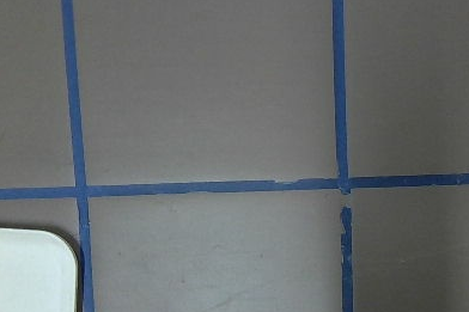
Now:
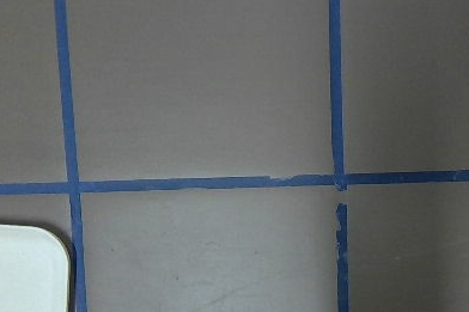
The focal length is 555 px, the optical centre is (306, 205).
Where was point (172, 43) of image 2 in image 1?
[178, 49]
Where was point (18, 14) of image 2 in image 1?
[27, 21]
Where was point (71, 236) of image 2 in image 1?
[78, 239]
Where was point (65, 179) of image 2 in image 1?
[72, 184]
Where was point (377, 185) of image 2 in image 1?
[381, 189]
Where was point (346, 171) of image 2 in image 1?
[350, 175]
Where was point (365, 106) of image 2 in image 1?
[369, 111]
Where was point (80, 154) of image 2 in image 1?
[88, 159]
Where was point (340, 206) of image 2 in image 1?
[344, 209]
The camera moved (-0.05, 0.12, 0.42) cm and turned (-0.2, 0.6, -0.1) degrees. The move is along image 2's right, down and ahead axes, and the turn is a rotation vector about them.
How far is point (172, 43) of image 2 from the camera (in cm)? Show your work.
Match in image 1: (178, 49)
Lens distortion: small
Corrected for the turn = (178, 49) rotated by (0.2, -0.6, 0.1) degrees = (172, 46)
Shift in y = 46 - 43 = 3 px, too small to triangulate
Depth by eye ≈ 48.9 cm
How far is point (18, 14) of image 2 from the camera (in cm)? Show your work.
Match in image 1: (27, 21)
Lens distortion: small
Corrected for the turn = (27, 21) rotated by (0.2, -0.6, 0.1) degrees = (20, 17)
Shift in y = 17 - 14 = 3 px, too small to triangulate
Depth by eye ≈ 48.6 cm
